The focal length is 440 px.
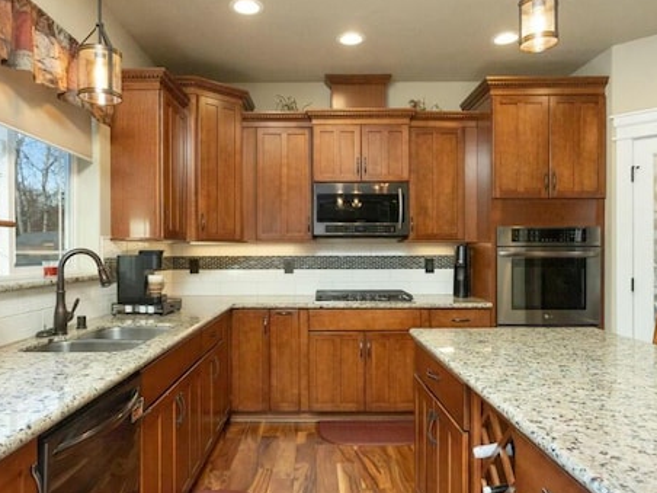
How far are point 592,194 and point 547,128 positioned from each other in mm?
587

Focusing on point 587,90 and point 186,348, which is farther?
point 587,90

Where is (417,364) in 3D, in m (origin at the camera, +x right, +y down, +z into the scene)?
(0.41, 0.55, 2.05)

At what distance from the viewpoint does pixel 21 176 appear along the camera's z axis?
2171 mm

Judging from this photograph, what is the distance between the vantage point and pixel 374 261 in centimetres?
386

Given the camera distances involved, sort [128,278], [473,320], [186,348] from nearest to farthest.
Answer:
[186,348] < [128,278] < [473,320]

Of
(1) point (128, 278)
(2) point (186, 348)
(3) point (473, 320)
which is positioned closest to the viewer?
(2) point (186, 348)

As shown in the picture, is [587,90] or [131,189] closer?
[131,189]

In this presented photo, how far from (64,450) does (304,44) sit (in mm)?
2887

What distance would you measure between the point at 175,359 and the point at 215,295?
1.80 m

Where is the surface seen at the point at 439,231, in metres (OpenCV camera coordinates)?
(0.90, -0.12, 3.59)

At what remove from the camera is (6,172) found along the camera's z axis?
6.73ft

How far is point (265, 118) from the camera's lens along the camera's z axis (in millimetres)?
3563

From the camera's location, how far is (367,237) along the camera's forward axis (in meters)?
3.53

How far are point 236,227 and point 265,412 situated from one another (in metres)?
1.44

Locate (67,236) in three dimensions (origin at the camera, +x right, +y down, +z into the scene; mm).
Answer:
(-1530, -59, 2561)

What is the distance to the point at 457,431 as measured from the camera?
147 centimetres

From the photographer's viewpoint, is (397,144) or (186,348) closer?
(186,348)

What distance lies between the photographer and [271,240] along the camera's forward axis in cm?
358

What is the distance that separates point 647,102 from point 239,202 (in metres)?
3.03

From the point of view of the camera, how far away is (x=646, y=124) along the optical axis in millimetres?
3140

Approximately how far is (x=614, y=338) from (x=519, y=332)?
38cm

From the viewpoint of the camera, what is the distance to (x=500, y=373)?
136cm
